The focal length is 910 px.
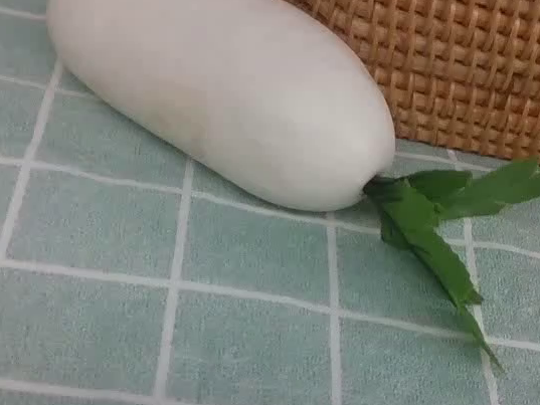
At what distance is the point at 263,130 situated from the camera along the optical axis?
302mm

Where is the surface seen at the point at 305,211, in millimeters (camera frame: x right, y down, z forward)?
(12, 3, 320)

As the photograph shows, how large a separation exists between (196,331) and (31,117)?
0.105m

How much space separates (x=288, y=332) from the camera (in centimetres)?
27.4

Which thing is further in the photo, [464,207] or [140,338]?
[464,207]

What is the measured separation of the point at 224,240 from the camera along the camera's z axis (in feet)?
0.976

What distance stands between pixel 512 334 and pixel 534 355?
0.41 inches

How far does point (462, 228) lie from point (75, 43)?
0.507 feet

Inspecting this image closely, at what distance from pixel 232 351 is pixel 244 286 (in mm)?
27

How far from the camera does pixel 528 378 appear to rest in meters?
0.284

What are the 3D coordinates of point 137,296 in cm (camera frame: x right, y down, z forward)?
(-3.9, 2.8, 27.0)

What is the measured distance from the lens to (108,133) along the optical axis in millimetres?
324

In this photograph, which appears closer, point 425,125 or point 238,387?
point 238,387

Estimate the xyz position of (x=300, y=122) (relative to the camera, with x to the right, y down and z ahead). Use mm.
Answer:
(10, -26, 299)

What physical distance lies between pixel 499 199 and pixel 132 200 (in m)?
0.141

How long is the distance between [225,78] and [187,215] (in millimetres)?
47

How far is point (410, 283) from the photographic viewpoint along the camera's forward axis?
304 mm

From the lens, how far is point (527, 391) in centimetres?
28.0

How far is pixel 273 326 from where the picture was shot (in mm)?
274

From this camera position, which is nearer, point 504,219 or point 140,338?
point 140,338

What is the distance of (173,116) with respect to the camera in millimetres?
316
